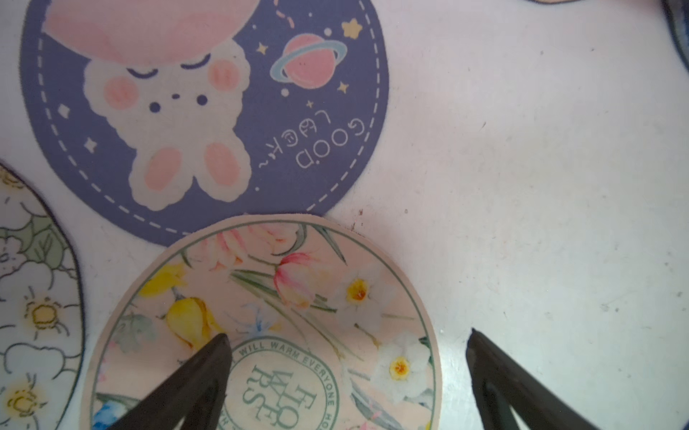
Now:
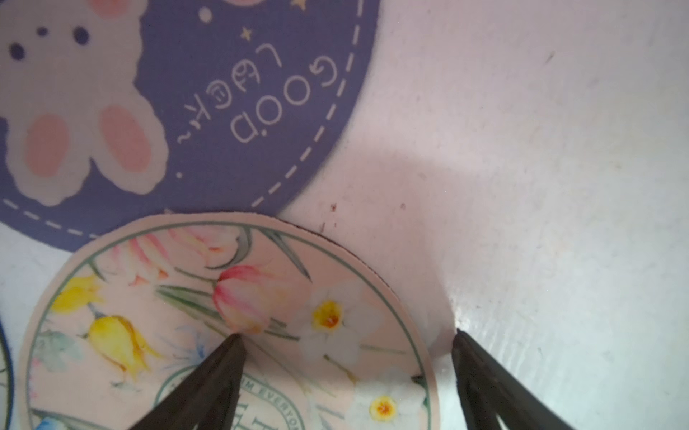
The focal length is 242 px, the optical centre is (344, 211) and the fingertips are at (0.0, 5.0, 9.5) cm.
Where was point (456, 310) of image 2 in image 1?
[445, 285]
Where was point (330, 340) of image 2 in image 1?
[359, 311]
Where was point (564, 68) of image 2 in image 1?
[492, 130]
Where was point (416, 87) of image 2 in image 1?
[410, 138]
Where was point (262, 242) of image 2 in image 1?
[313, 235]
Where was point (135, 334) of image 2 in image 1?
[206, 313]
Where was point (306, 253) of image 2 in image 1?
[344, 243]
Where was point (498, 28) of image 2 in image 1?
[454, 107]
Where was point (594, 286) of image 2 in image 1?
[531, 265]
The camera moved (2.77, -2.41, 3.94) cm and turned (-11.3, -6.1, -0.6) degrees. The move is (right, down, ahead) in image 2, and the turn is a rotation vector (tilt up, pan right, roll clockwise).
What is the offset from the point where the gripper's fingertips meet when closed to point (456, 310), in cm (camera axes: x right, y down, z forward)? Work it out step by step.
Same point in image 1: (445, 285)
Lens distortion: small
With the camera's turn undone = (445, 285) rotated by (11.3, 6.1, 0.6) degrees = (471, 239)
Shift in y = 239 − 310 = -71 px
Pixels from centre = 239 − 211 = 28 px
Depth = (focal length × move down − pixels from centre × move ahead) ÷ shift = (242 × (-2.41) − 28 × 3.94) ÷ (-71) = (-583.22 − 110.32) ÷ (-71) = -693.54 ÷ (-71) = 9.8 cm
Right of the camera ≈ 4.5 cm
Down from the camera ≈ 3.8 cm
From the fingertips = (right, down, depth) − fingertips = (4.5, 3.8, 9.8) − (0.0, 5.0, 9.5) = (4.5, -1.2, 0.3) cm
Between the fingers? maybe
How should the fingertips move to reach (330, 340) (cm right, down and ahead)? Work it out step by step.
Same point in image 1: (359, 311)
Lens distortion: small
With the camera's turn undone = (359, 311) rotated by (11.3, 6.1, 0.6) degrees = (383, 260)
Shift in y = 260 − 340 = -80 px
Pixels from centre = 260 − 211 = 49 px
Depth = (focal length × move down − pixels from centre × move ahead) ÷ shift = (242 × (-2.41) − 49 × 3.94) ÷ (-80) = (-583.22 − 193.06) ÷ (-80) = -776.28 ÷ (-80) = 9.7 cm
Right of the camera ≈ -0.6 cm
Down from the camera ≈ 4.9 cm
From the fingertips = (right, down, depth) − fingertips = (-0.6, 4.9, 9.7) − (0.0, 5.0, 9.5) = (-0.6, -0.1, 0.2) cm
Between the fingers? yes
